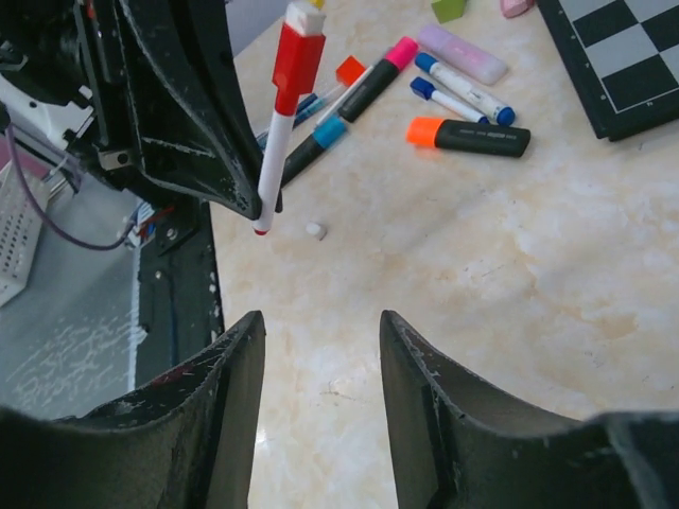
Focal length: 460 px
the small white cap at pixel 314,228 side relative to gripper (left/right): Left.
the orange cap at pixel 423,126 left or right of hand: Right.
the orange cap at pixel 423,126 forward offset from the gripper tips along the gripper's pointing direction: 10.3 inches.
